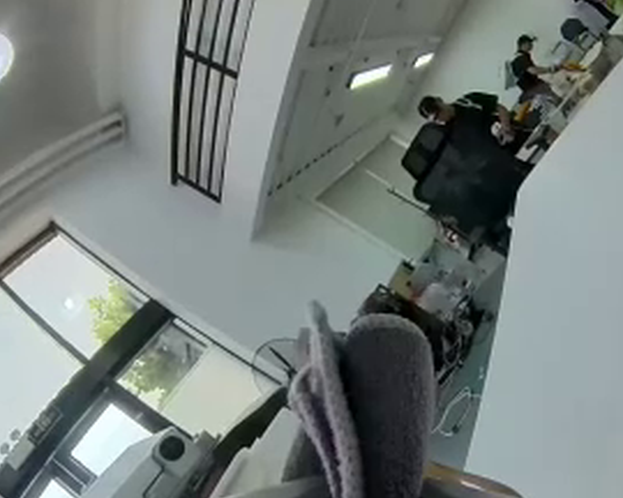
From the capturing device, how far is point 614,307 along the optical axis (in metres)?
0.222

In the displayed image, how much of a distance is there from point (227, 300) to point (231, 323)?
0.270 m

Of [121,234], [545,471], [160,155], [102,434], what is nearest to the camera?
[545,471]

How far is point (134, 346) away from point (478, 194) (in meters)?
3.230

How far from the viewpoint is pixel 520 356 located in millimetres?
329

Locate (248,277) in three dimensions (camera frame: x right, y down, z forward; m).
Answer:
(-0.688, 0.302, 3.809)

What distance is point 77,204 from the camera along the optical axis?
12.962 feet

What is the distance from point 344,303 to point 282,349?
108.8 centimetres

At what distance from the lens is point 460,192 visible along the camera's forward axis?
1764 millimetres

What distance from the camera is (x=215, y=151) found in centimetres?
394.7

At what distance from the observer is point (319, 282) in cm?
399.5

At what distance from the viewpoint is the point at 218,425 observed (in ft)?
9.726

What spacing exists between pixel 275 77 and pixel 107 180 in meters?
2.664

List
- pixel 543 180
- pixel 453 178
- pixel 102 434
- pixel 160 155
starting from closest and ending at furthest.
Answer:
pixel 543 180, pixel 453 178, pixel 102 434, pixel 160 155

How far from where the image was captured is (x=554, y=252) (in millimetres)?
397

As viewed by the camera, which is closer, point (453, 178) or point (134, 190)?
point (453, 178)

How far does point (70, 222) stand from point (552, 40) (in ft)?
25.703

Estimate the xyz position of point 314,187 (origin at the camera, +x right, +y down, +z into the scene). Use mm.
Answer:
(41, -881, 5098)

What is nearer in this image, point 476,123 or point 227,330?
point 476,123

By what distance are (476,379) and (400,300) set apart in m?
1.181

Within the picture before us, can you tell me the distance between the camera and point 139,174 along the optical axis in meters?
4.455

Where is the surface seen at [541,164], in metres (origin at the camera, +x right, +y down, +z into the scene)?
(0.512, -0.213, 0.693)

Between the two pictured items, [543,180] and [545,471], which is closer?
[545,471]
